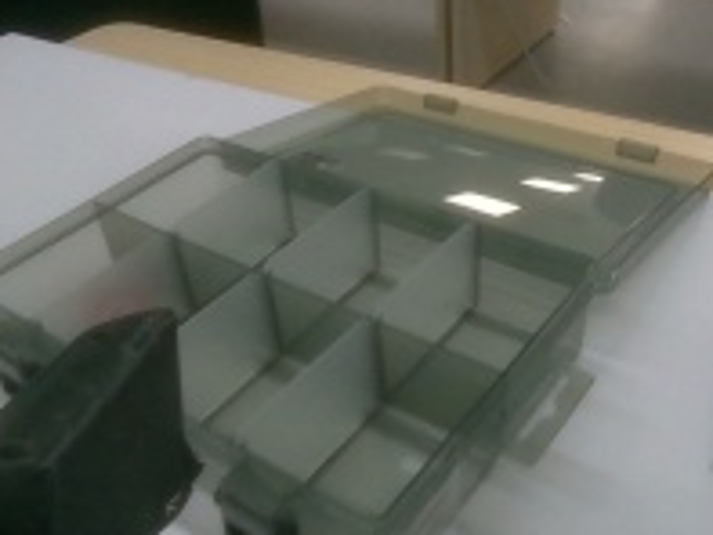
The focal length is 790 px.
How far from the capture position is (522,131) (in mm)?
413

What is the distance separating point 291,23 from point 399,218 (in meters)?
2.282

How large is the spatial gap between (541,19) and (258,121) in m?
1.863

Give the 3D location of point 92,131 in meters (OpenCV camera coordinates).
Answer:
(-0.156, -0.080, 0.475)

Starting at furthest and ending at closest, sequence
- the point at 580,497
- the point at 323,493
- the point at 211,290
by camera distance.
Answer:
1. the point at 211,290
2. the point at 580,497
3. the point at 323,493

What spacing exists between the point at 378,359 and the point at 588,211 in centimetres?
14.8

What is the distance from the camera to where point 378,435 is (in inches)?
10.39

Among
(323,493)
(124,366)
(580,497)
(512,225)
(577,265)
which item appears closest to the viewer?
(124,366)

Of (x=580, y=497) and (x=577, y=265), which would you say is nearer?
(x=580, y=497)

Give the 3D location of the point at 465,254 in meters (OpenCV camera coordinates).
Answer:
(0.040, -0.004, 0.287)

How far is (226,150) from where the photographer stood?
362mm

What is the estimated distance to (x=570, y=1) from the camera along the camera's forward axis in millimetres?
2430

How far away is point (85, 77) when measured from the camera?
54.4 cm

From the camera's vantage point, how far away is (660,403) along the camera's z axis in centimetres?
26.8

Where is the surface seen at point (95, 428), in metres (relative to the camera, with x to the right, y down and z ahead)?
(-0.025, 0.015, 0.075)

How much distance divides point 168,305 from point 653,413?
0.182 m

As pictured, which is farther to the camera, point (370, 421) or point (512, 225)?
point (512, 225)

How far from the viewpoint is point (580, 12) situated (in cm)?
235.8

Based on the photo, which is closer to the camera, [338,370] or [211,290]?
[338,370]

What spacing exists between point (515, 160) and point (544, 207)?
42 millimetres

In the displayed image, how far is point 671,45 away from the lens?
2.132 metres

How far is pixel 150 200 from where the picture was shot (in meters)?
0.347

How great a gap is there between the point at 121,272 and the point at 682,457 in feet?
0.669
